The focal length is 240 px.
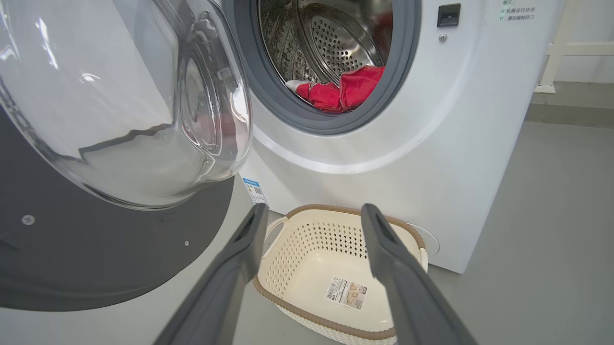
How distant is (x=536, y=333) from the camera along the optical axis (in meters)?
0.40

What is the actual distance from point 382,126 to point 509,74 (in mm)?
173

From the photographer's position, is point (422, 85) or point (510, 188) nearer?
point (422, 85)

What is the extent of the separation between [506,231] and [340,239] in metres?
0.41

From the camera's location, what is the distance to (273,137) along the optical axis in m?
0.55

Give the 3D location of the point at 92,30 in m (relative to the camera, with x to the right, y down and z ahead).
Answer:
(-0.169, -0.128, 0.176)

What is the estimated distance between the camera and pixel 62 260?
177mm

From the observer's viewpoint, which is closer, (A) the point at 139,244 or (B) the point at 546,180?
(A) the point at 139,244

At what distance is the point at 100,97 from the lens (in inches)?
7.40

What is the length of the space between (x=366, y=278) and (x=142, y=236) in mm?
458

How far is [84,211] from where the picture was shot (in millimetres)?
197

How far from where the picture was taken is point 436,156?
1.167 ft

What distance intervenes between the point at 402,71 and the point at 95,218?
391mm

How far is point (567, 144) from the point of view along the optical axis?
0.76 meters

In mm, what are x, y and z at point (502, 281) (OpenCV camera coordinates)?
(415, 188, 484)

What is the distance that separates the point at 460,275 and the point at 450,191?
24.9 cm

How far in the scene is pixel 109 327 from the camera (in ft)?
1.91

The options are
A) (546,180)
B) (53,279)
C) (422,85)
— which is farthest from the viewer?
(546,180)

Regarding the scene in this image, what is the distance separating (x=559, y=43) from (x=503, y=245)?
2.738 feet

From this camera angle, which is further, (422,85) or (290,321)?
(290,321)

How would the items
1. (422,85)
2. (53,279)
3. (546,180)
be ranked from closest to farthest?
(53,279) → (422,85) → (546,180)

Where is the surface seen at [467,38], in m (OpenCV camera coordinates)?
(0.184, -0.176, 0.260)

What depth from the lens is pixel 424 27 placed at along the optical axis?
0.28 meters
